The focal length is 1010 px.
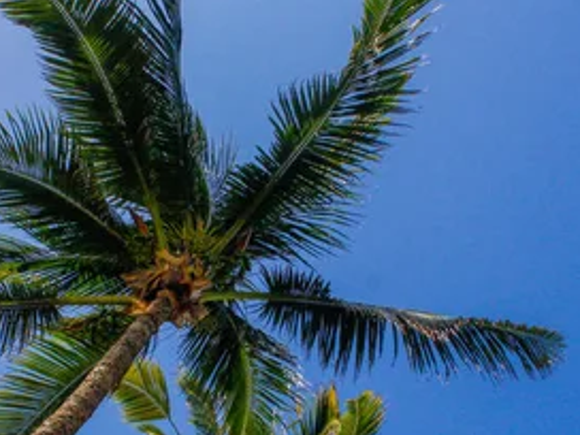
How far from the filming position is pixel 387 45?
10.0m

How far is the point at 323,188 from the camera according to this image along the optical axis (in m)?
10.4

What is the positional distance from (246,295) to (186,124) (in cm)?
181

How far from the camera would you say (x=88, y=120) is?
994 centimetres

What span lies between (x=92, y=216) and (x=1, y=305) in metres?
1.33

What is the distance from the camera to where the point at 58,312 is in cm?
988

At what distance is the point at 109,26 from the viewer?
965 centimetres

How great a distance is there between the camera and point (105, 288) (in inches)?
415

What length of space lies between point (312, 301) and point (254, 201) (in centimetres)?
118

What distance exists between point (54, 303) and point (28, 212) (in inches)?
41.8

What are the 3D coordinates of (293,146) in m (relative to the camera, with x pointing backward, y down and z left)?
(-10.18, -0.71, -0.03)

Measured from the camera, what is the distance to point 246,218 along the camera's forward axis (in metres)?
10.3

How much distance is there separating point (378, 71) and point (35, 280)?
4.11 meters

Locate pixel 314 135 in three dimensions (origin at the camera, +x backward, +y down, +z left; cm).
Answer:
(-1015, -81, -24)

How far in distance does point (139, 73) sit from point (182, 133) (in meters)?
0.72

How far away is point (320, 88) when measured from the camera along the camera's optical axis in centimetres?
1013

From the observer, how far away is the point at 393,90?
10.2 metres

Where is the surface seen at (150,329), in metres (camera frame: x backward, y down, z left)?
(-9.13, 1.02, 1.28)
